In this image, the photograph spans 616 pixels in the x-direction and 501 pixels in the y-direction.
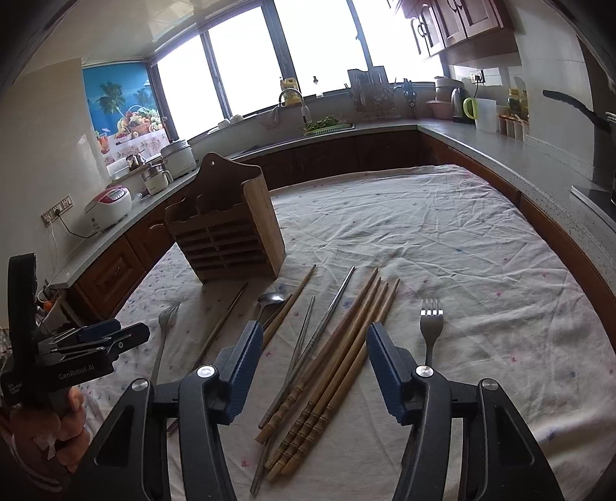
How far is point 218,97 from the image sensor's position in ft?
5.436

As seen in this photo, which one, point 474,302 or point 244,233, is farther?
point 244,233

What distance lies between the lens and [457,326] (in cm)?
19.5

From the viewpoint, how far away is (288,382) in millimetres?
198

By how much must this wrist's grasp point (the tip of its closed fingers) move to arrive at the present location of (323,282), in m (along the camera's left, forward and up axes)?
(-0.012, 0.168, 0.014)

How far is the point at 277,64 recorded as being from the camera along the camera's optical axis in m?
1.447

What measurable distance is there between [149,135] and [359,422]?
251.8 cm

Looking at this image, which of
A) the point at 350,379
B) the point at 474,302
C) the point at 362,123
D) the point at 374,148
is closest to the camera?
the point at 350,379

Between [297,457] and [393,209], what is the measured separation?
39.8 cm

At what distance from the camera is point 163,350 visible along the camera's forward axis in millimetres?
257

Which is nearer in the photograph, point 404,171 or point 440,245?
point 440,245

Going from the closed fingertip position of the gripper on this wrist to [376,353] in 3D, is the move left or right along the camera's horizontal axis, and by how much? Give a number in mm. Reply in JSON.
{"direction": "right", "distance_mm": 28}

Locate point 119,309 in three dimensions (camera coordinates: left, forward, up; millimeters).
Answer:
(905, 818, -208)

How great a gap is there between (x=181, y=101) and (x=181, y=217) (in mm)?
2352

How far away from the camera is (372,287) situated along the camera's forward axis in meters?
0.269

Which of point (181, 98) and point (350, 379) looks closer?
point (350, 379)

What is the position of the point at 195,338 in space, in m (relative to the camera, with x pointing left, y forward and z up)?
(0.149, 0.265, -0.094)

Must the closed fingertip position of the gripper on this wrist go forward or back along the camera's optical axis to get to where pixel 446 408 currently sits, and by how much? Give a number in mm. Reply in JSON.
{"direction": "back", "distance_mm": 74}

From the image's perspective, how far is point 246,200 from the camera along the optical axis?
0.853 ft

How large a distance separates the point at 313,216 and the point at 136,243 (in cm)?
102.1

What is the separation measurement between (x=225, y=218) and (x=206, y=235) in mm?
44

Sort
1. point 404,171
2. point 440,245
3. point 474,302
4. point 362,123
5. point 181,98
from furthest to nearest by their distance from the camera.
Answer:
point 181,98, point 362,123, point 404,171, point 440,245, point 474,302

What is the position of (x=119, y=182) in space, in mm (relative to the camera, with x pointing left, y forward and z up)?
(1428, 1232, 601)

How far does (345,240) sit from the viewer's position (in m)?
0.361

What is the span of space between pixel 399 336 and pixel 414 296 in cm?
5.6

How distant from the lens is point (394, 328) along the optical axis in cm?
21.7

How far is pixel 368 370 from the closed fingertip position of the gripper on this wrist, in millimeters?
95
